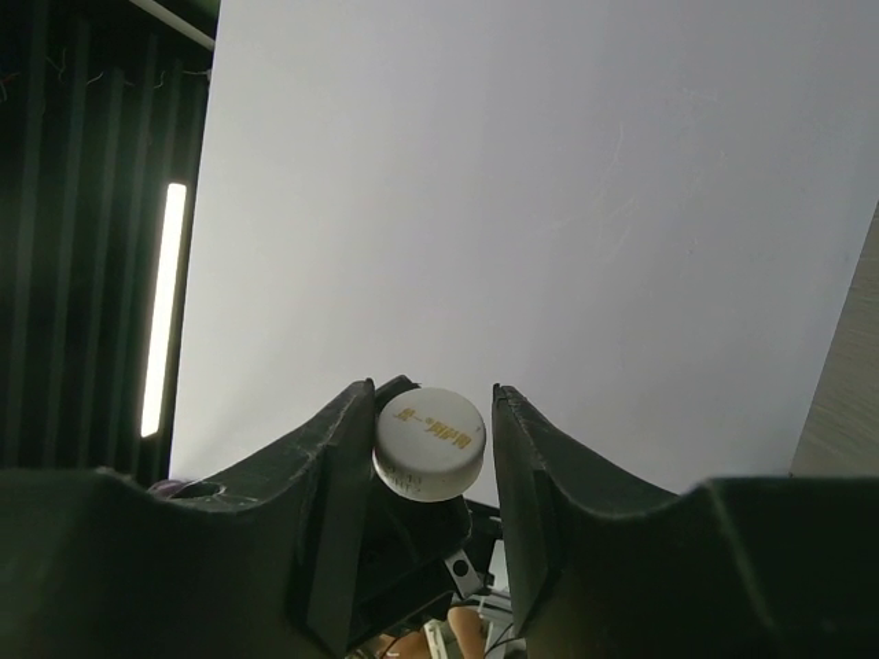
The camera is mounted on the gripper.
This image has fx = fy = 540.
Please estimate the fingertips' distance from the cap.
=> Approximately 1.4 cm
